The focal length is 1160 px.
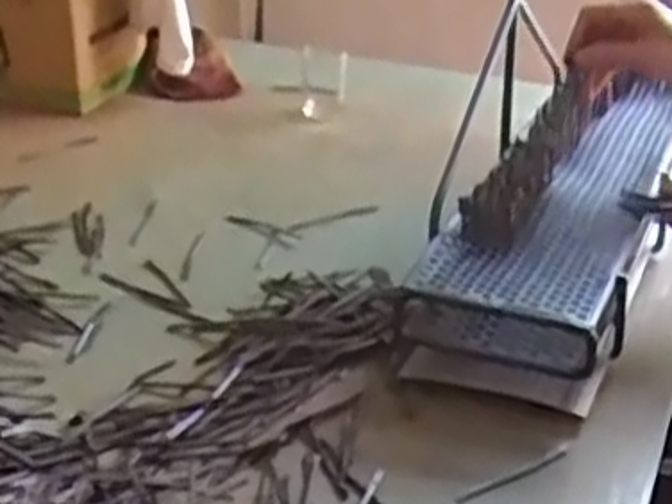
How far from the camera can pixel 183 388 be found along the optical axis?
0.878m

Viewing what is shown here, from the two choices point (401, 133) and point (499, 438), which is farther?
point (401, 133)

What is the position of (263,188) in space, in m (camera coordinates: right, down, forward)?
(-0.076, -0.067, 1.254)

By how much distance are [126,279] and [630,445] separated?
18.36 inches

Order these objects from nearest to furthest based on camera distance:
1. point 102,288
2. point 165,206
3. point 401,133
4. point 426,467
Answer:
point 426,467 < point 102,288 < point 165,206 < point 401,133

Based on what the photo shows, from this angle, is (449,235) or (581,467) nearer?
(581,467)

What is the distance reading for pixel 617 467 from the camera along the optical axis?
2.598 feet

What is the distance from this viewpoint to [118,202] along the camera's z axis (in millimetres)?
1241

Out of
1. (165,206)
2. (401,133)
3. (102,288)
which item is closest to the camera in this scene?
(102,288)

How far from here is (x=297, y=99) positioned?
4.750 feet

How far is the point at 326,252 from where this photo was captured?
1.142 meters

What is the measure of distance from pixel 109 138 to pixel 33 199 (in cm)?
17.4

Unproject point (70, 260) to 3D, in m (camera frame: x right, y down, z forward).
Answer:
(-0.237, 0.007, 1.069)

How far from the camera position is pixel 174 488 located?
2.492 ft

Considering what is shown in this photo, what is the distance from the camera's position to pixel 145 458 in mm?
786

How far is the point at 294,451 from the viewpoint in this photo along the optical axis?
794 millimetres

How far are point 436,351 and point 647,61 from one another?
1.338 feet

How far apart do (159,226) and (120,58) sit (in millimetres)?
432

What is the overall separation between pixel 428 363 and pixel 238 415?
14.5 cm

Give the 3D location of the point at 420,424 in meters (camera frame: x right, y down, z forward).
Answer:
(0.062, 0.126, 0.843)

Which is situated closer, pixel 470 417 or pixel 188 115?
pixel 470 417

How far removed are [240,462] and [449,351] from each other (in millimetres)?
179

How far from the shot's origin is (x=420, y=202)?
118.5 cm
